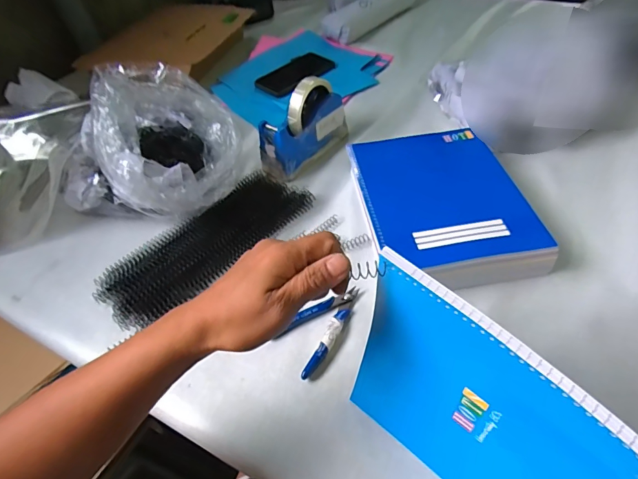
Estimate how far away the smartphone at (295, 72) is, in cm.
82.1
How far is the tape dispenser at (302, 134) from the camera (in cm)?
61.4
